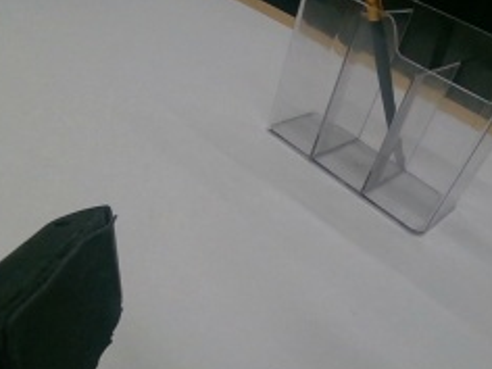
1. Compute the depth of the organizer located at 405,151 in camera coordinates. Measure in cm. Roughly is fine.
25 centimeters
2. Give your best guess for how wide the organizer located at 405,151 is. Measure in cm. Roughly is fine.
13 centimeters
